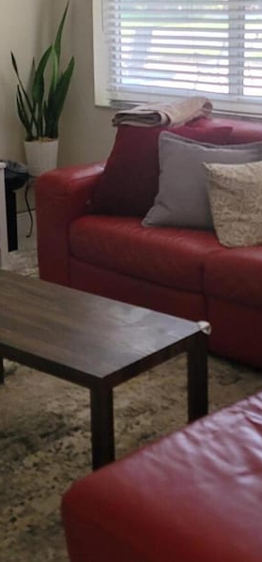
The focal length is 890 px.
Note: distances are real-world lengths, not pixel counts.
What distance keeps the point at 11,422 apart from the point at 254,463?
131 centimetres

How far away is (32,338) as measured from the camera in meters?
2.52

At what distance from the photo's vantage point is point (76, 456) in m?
2.75

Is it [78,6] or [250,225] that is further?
[78,6]

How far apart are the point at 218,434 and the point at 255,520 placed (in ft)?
1.06

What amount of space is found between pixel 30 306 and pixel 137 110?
4.69 ft

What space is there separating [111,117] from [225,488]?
3.59 meters

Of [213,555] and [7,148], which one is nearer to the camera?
[213,555]

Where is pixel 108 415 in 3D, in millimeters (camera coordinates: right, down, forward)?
(-56, 328, 2259)

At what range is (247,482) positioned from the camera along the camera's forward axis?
1.76 m

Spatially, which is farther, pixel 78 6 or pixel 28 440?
pixel 78 6

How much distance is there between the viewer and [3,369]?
10.7 ft

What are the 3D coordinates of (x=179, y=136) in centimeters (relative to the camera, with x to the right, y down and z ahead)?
(21, -62, 382)

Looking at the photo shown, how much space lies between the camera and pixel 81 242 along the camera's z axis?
3767 millimetres

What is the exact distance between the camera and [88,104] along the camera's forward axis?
5.16 metres

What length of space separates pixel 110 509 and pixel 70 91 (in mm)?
3856

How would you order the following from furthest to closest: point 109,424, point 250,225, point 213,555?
1. point 250,225
2. point 109,424
3. point 213,555

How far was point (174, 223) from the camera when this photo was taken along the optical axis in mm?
3607

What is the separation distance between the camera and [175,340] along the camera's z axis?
2.48 meters

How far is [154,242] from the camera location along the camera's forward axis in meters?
3.46

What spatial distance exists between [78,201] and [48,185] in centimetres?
16

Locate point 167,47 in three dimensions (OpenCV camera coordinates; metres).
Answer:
(0.20, -1.25, 4.68)

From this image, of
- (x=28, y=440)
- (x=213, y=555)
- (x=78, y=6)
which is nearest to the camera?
(x=213, y=555)
